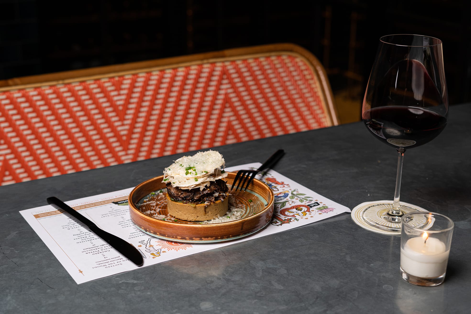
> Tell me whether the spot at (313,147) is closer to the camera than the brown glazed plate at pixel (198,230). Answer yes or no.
no
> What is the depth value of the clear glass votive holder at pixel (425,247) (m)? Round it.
About 0.80 meters from the camera.
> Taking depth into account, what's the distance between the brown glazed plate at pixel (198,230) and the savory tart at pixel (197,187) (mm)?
60 millimeters
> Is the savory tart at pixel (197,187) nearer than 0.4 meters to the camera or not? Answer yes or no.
no
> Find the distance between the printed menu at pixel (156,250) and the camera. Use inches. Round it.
Around 34 inches.
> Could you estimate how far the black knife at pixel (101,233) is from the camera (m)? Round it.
It's 0.90 meters away.
